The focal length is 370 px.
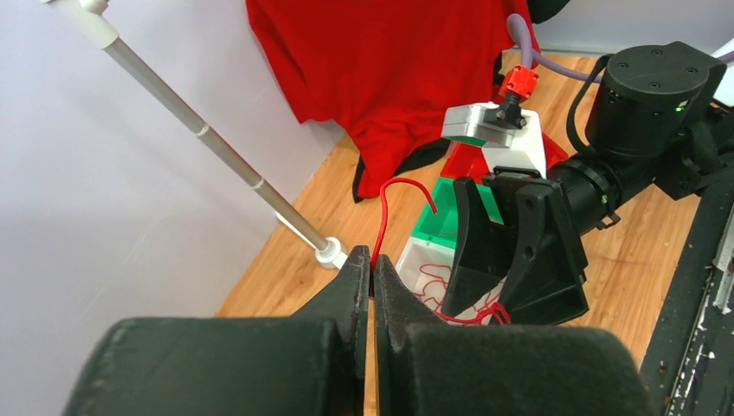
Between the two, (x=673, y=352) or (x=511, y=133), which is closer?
(x=511, y=133)

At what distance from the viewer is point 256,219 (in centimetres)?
81.4

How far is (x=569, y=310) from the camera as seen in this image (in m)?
0.265

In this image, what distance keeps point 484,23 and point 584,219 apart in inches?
18.16

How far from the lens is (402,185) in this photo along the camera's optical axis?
30.71 inches

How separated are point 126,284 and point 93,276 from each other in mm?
55

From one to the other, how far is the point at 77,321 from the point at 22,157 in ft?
0.903

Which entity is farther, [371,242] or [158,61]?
[371,242]

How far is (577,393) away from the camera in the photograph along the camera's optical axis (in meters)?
0.031

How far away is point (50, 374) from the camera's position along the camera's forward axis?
0.596 metres

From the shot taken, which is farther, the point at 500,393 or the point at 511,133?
the point at 511,133

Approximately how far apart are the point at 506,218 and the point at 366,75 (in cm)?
53.8

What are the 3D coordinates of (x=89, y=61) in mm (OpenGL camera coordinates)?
(-396, 209, -515)

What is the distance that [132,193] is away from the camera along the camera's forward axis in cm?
60.8

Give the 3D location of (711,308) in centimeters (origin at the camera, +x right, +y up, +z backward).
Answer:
(43.7, -12.4, -47.7)

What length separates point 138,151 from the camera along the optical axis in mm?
595

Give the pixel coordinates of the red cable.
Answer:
(385, 204)

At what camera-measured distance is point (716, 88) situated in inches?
9.71
